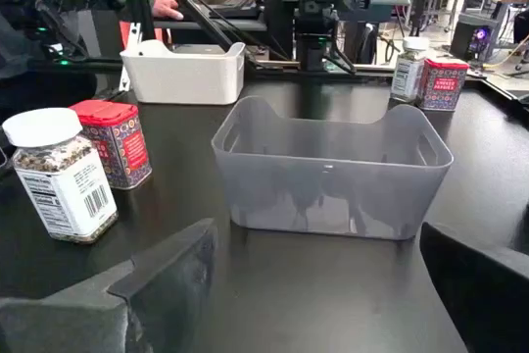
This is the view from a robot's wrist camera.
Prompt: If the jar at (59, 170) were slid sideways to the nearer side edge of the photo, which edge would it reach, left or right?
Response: Left.

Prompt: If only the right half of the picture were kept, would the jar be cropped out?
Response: Yes.

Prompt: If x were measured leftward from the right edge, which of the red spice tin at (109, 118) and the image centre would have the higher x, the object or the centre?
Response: The object.

